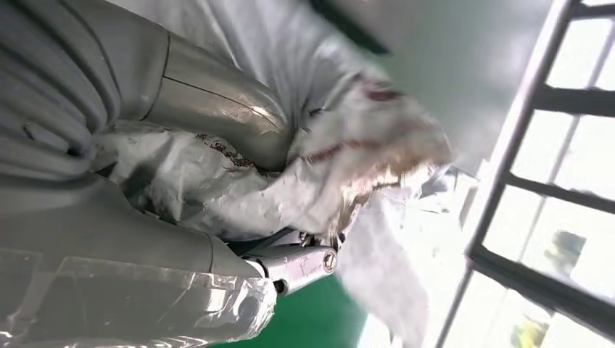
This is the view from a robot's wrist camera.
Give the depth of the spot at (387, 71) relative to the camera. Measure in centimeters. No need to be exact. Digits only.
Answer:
34
